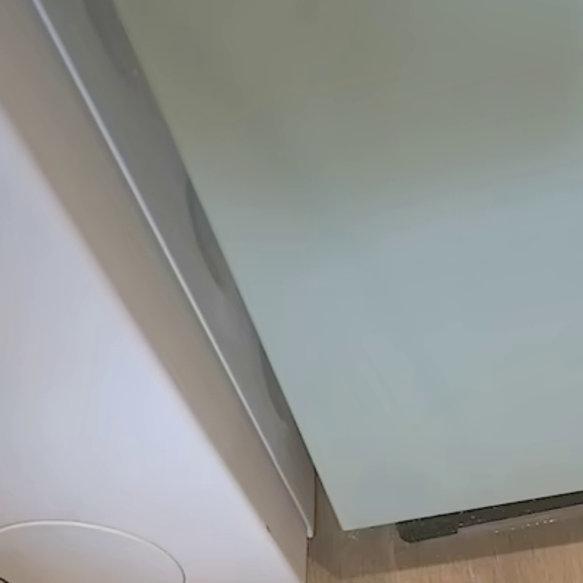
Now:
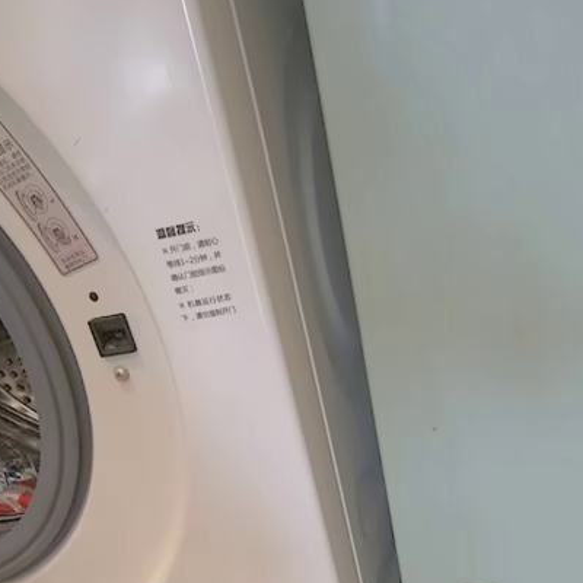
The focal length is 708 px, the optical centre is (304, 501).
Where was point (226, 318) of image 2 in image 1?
out of view
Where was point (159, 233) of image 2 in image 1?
out of view
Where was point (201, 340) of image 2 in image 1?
out of view
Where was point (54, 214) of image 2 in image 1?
out of view
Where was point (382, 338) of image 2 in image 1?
out of view
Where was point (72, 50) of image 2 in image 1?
out of view
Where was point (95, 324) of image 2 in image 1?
out of view
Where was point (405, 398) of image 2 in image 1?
out of view
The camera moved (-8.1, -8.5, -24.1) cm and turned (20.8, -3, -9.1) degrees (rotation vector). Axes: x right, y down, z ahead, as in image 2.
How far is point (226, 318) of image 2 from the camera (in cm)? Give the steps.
Match in image 1: out of view, so can't triangulate
Depth: about 35.9 cm
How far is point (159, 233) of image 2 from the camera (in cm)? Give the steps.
Match in image 1: out of view, so can't triangulate
Depth: about 34.0 cm
